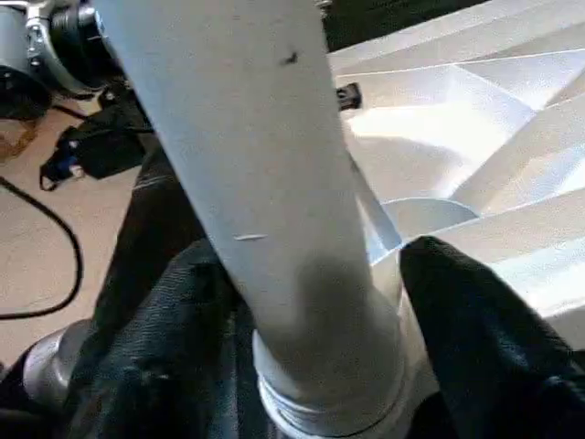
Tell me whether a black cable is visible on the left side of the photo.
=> Yes, a curved black cable.
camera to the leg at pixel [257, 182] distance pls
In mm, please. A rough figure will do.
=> The depth is 70 millimetres.
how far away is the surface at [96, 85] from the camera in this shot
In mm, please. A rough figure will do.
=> The surface at [96, 85] sits about 272 millimetres away.
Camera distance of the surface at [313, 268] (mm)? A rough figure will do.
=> Depth: 83 millimetres.
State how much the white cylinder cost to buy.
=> I can't tell the white cylinder's price from the photo.
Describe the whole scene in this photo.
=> A thick white cylinder stands between two black gripper fingers, with a ringed base at its lower end. To the right is a white structure with raised panels and ridges, and to the left are dark equipment and a black cable above a pale floor.
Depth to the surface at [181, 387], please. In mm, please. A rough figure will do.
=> Its depth is about 66 millimetres.
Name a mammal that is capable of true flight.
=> A bat.
